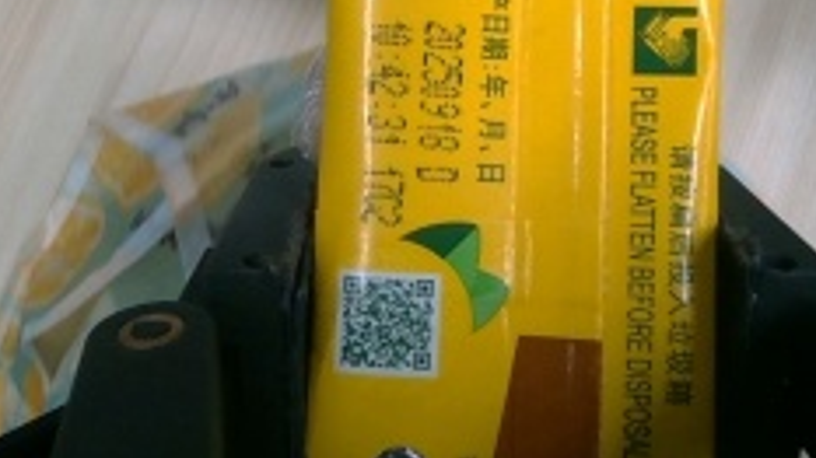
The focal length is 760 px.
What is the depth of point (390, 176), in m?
0.079
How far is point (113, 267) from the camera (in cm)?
20.7
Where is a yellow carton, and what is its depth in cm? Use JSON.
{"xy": [513, 407], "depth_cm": 7.7}
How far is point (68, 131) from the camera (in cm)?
26.4
